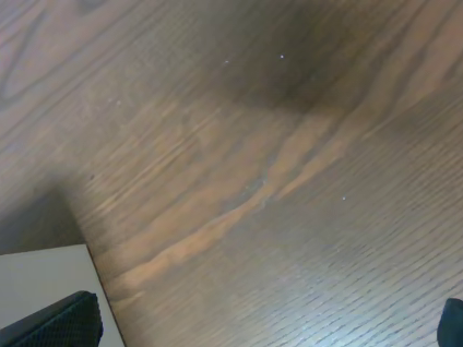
The straight-line distance between the gripper tips and the container at pixel (x=22, y=289) is 22.4cm.
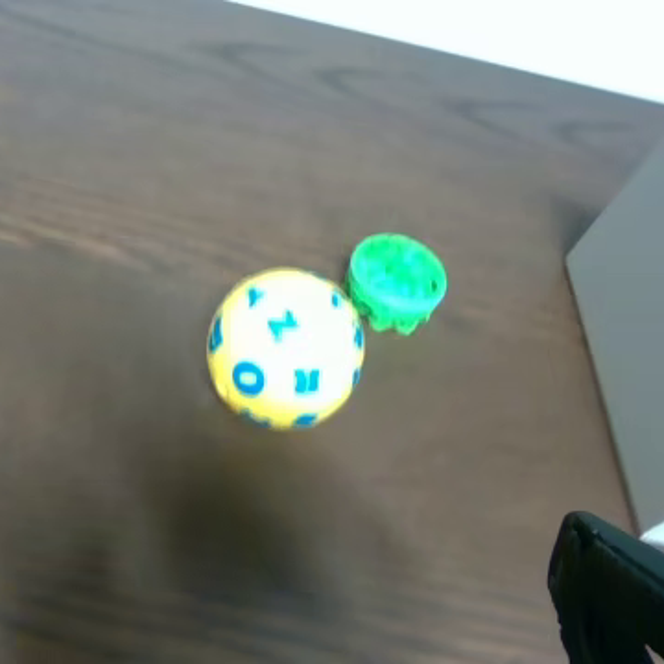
The straight-line distance between the gripper tips and the green disc at pixel (x=397, y=279) is 23.5cm.
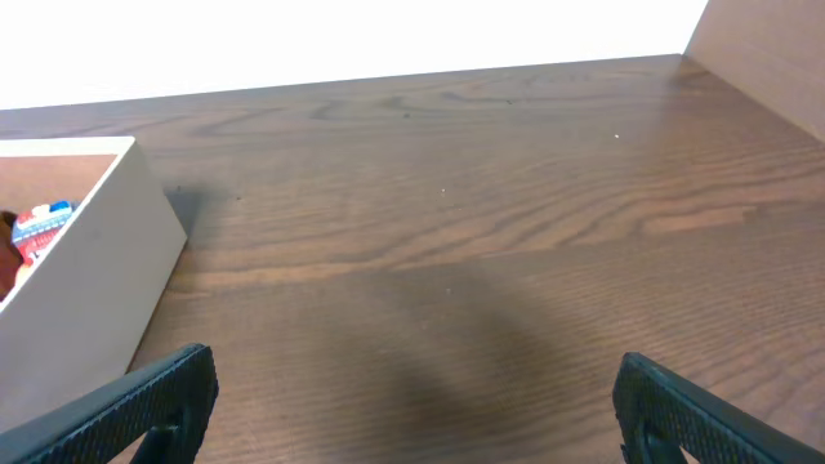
The straight-line distance between the gripper tips and the red toy at pixel (x=38, y=232) is 29.6cm.
